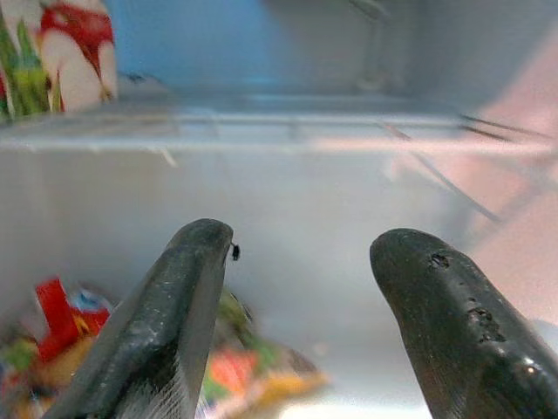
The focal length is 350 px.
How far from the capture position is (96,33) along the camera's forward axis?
0.349 metres

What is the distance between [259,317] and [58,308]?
0.148 meters

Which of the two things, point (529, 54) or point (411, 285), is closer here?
point (411, 285)

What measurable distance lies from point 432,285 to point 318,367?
0.724ft

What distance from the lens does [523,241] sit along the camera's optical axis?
0.622 feet

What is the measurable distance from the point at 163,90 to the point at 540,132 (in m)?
0.308

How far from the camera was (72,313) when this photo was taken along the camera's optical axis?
0.233 metres

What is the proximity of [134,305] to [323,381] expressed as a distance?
21.7 centimetres

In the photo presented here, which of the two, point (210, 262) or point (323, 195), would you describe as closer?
point (210, 262)

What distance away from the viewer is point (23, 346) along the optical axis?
245 mm

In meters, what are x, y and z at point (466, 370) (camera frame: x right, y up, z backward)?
(0.032, -0.028, -0.061)

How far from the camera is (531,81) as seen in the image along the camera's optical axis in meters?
0.186

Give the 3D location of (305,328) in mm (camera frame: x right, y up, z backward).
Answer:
(22, -102, -297)

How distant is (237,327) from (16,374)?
145mm

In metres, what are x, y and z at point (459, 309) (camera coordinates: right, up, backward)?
(0.032, -0.018, -0.063)

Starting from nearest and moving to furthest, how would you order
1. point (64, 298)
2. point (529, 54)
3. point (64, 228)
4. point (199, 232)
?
point (199, 232)
point (529, 54)
point (64, 298)
point (64, 228)

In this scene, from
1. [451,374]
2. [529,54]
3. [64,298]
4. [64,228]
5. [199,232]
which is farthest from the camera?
[64,228]

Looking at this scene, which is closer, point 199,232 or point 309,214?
point 199,232

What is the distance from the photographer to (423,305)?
7.4 centimetres

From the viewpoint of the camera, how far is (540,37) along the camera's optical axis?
0.589 feet

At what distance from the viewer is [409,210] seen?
0.891 feet

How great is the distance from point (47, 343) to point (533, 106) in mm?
314

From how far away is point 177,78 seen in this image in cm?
39.2
